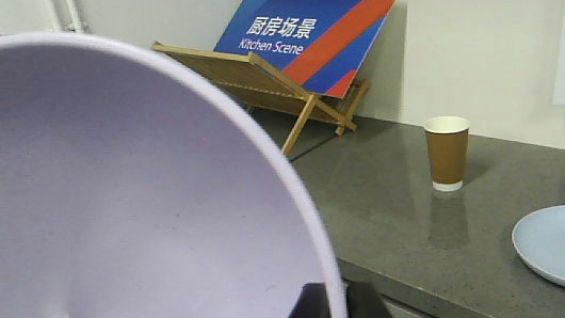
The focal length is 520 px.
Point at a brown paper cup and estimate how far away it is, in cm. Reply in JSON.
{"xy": [446, 131], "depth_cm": 97.7}
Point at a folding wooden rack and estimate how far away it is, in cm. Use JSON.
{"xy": [247, 77], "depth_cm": 126.1}
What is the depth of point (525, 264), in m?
0.80
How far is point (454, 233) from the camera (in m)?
0.91
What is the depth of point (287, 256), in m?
0.15
